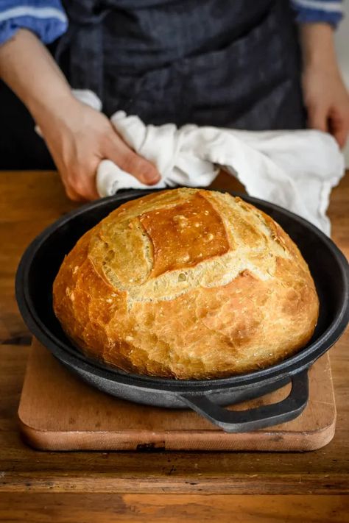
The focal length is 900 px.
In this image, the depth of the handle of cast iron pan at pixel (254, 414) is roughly 736 mm.
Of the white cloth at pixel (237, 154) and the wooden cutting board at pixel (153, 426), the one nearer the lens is the wooden cutting board.
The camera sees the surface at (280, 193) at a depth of 1008 mm.
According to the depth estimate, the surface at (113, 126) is 1038 mm from the camera.
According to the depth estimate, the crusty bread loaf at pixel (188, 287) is 776 mm from the camera.
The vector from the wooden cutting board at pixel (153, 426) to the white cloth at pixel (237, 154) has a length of 339 mm.
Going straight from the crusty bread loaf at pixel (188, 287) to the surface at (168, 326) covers 38 mm.
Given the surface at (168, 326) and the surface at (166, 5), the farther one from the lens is the surface at (166, 5).
